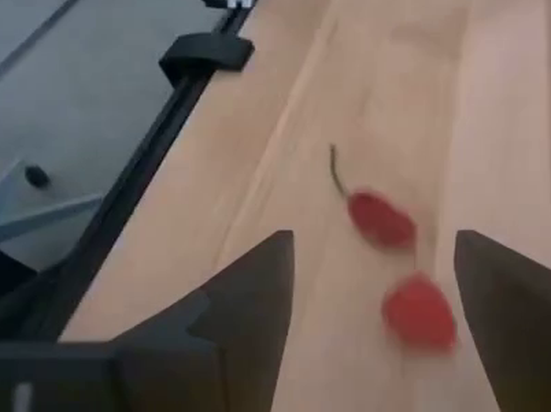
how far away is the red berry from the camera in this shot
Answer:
160 millimeters
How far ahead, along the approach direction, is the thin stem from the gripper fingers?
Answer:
109 millimeters
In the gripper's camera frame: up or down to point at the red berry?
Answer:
down
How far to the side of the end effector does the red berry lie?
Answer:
right 18 millimeters
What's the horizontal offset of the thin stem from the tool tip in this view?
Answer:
left 13 millimeters
